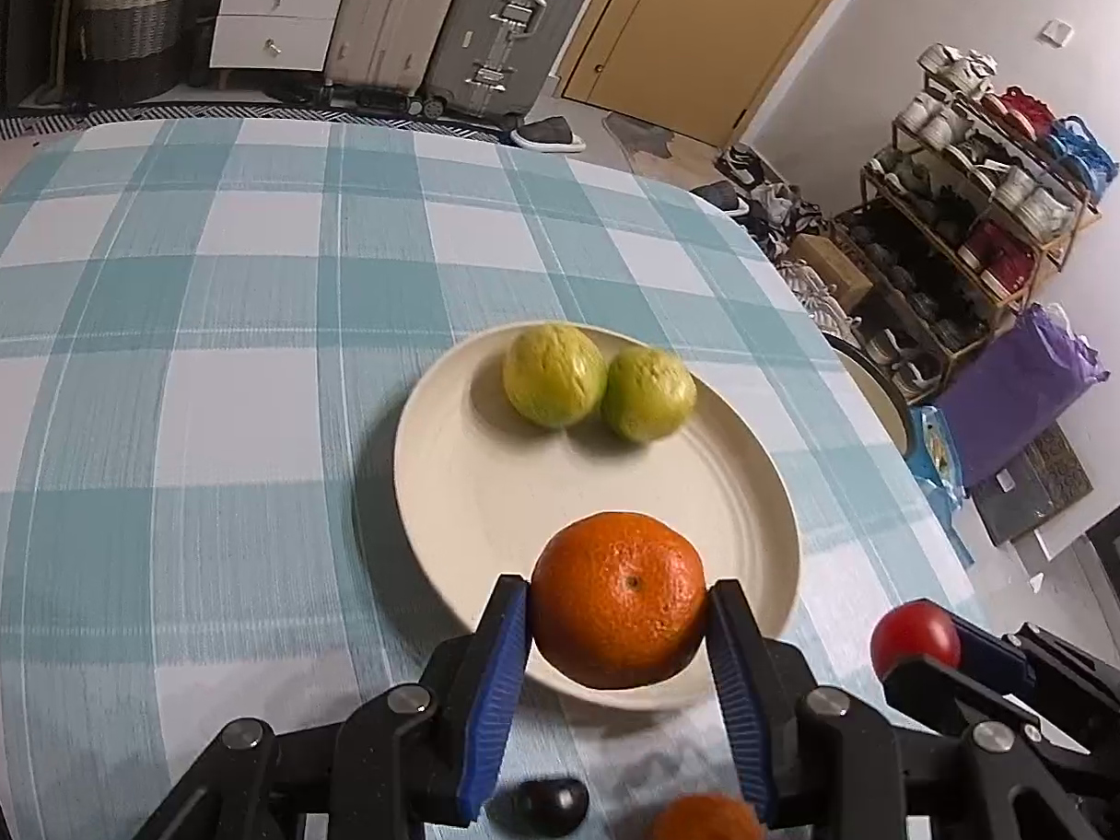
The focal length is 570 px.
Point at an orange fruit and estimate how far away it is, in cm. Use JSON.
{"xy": [615, 585], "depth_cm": 11.5}
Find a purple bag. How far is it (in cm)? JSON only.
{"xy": [1040, 365], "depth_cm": 115.0}
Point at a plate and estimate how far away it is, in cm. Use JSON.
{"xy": [487, 485], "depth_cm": 24.1}
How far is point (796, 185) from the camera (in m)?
2.21
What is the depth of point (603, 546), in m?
0.12
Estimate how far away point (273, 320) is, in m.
0.24
